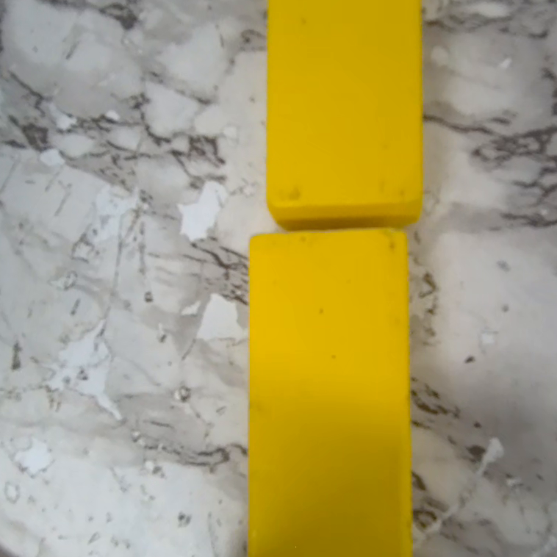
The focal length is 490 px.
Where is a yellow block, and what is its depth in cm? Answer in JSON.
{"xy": [329, 292], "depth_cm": 8.7}
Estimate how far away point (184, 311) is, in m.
0.108
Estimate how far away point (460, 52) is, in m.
0.104
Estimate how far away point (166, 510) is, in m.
0.107
